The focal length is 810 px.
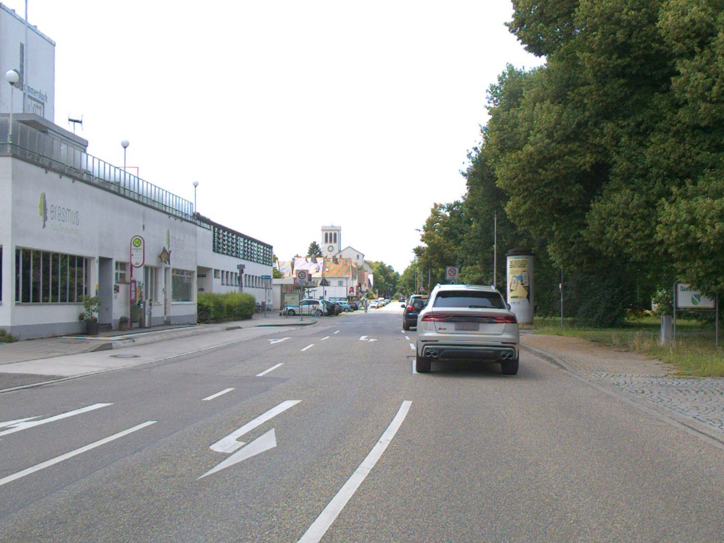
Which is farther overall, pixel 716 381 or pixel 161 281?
pixel 161 281

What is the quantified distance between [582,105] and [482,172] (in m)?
19.7

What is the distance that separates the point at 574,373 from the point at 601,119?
959cm

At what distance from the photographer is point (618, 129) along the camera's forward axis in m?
22.3

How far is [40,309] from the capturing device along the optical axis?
2432 centimetres

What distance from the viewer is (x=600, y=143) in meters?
22.7

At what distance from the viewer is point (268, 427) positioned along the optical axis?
8.95 m

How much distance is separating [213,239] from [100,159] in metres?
38.3

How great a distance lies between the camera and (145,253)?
3423 cm

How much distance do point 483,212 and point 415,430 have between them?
1557 inches

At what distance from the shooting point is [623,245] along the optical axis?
25353 mm

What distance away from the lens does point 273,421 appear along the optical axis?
30.6 feet

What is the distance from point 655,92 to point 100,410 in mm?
18135

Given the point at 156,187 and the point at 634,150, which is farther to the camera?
the point at 156,187

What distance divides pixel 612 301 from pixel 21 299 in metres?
26.9

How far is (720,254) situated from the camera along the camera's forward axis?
19080mm

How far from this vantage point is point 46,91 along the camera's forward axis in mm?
54187

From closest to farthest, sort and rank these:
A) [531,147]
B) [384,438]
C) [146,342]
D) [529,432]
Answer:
[384,438] → [529,432] → [531,147] → [146,342]

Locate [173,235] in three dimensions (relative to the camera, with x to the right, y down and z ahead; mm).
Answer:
(-8883, -1617, 38297)

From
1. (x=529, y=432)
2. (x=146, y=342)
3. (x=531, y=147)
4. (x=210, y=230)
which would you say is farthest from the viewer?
(x=210, y=230)

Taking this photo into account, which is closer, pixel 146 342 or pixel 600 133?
pixel 600 133

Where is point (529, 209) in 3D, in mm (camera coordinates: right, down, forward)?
(5245, -1833, 25005)

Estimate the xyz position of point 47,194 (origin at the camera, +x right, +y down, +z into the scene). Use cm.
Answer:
(-957, -223, 2485)
